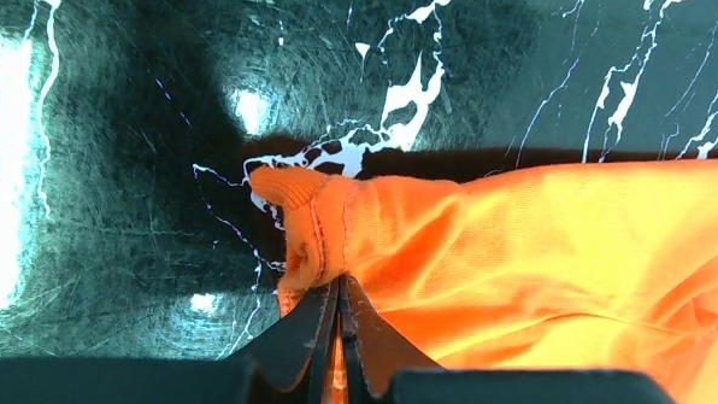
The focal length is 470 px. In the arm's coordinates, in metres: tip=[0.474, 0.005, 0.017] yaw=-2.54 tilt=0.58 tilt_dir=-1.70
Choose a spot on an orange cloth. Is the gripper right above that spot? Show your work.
Orange cloth: pixel (564, 265)
Spot straight below the gripper: (329, 279)
Error right in the picture ≈ 0.097 m
Error up in the picture ≈ -0.012 m (as if seen from straight overhead; perspective puts the point's pixel above the landing spot)
Picture right, in the arm's axes = (cos(yaw), sin(yaw)) = (cos(-2.54), sin(-2.54)) = (-0.824, -0.566)
Picture up, in the arm's axes = (-sin(yaw), cos(yaw)) = (0.566, -0.824)
Move = error right * picture right + error up * picture up = 0.097 * (-0.824, -0.566) + (-0.012) * (0.566, -0.824) = (-0.087, -0.045) m
New position = tip + move = (0.474, 0.005) + (-0.087, -0.045) = (0.387, -0.040) m
Length of the move = sqrt((-0.087)^2 + (-0.045)^2) = 0.098 m
Lined up (within 0.02 m)? 0.098 >= 0.02, so no
